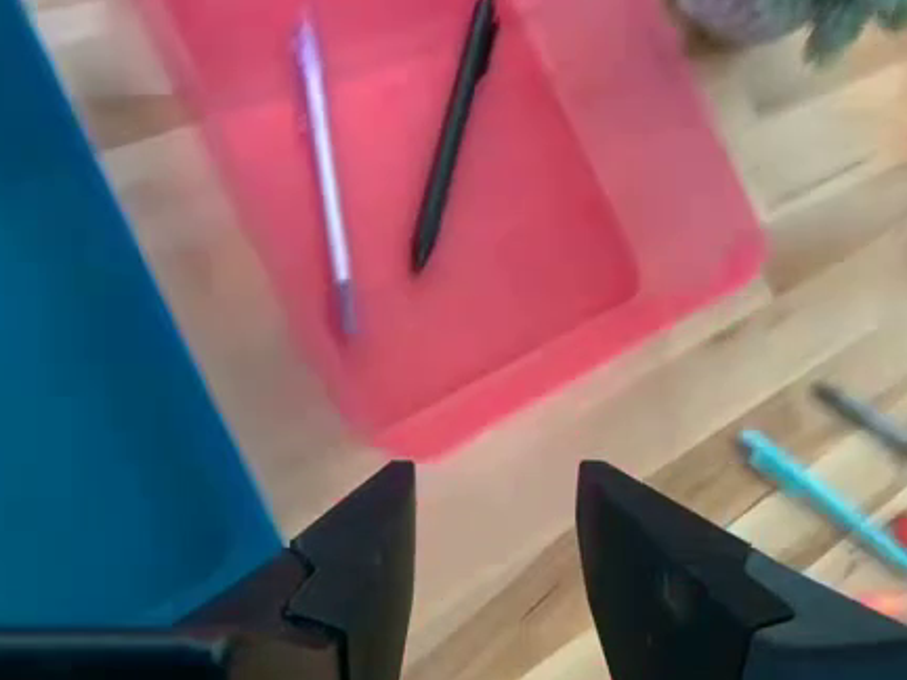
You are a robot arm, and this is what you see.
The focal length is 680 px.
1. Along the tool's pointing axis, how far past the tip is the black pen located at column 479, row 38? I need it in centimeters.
Roughly 25.2 cm.
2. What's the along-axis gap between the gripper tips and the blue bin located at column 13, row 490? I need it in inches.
Estimated 4.4 in.
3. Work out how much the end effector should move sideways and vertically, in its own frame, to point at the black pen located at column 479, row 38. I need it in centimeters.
The gripper should go 0.5 cm right and 9.6 cm up.
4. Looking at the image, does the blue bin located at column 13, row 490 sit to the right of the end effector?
No
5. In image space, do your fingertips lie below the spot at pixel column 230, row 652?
No.
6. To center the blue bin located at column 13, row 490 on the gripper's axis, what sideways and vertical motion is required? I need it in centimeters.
The sideways and vertical offset from the gripper's axis to the blue bin located at column 13, row 490 is 16.3 cm left and 6.3 cm down.
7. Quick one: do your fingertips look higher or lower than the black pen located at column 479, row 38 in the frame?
In the frame, the fingertips appear lower than the black pen located at column 479, row 38.
